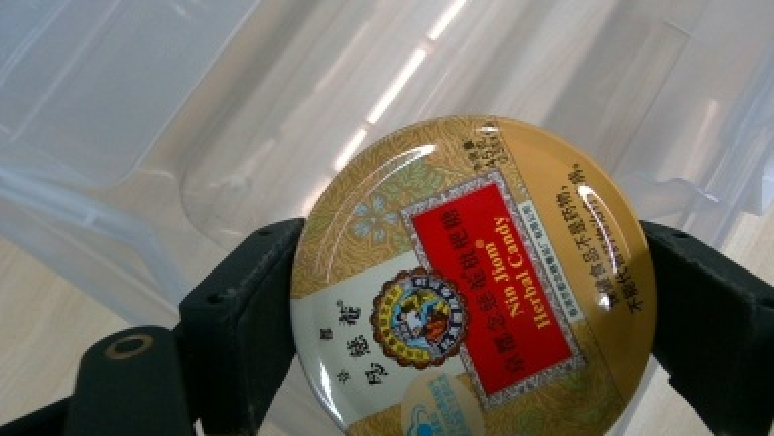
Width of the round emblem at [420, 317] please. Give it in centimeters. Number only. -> 1.6
